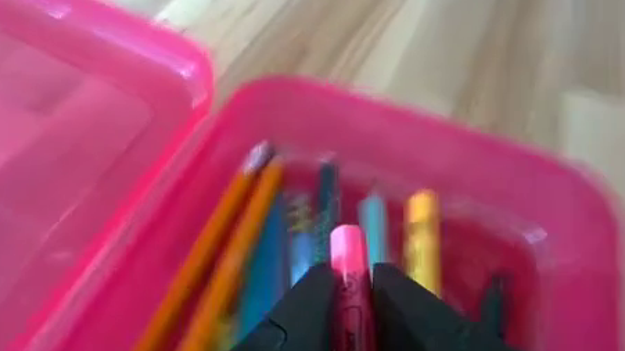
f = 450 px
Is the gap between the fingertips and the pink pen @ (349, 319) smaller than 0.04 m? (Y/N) Y
